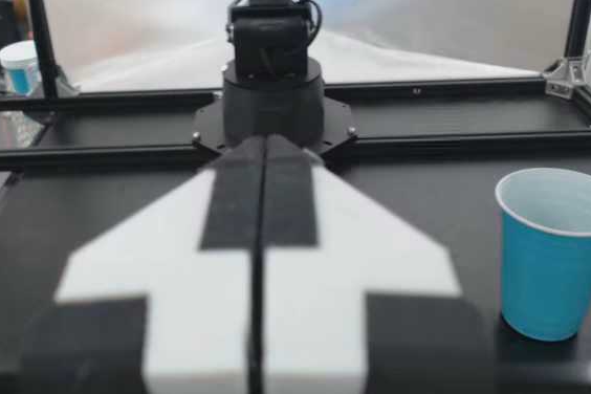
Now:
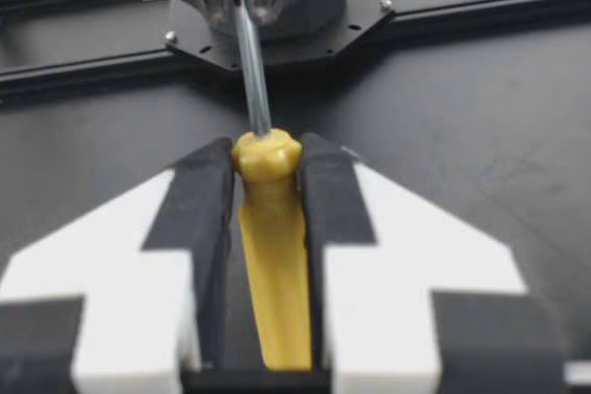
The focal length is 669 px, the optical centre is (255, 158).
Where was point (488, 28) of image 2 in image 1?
[422, 156]
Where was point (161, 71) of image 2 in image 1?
[185, 160]
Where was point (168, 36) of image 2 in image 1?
[194, 135]
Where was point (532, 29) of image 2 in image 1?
[452, 159]
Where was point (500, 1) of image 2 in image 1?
[431, 138]
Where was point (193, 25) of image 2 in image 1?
[213, 128]
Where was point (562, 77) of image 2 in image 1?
[466, 190]
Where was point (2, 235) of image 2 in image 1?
[67, 252]
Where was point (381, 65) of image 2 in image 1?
[344, 172]
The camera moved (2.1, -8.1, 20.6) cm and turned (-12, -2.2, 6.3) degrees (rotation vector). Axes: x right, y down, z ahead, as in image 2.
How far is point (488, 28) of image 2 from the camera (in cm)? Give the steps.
Match in image 1: (422, 156)
Lens distortion: small
Corrected for the turn = (422, 156) rotated by (12, 2.2, -6.3) degrees = (445, -8)
Shift in x = 445 − 488 = -43 px
Pixels from centre = 445 − 255 = 190 px
Depth = (focal length × move right − pixels from centre × move ahead) / shift = (669 × 2.1 − 190 × 20.6) / (-43) = (1404.9 − 3914) / (-43) = -2509.1 / (-43) = 58.4 cm
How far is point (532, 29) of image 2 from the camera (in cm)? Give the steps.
Match in image 1: (452, 159)
Lens distortion: small
Corrected for the turn = (452, 159) rotated by (12, 2.2, -6.3) degrees = (477, -8)
Shift in x = 477 − 532 = -55 px
Pixels from centre = 477 − 255 = 222 px
Depth = (focal length × move right − pixels from centre × move ahead) / shift = (669 × 2.1 − 222 × 20.6) / (-55) = (1404.9 − 4573.2) / (-55) = -3168.3 / (-55) = 57.6 cm
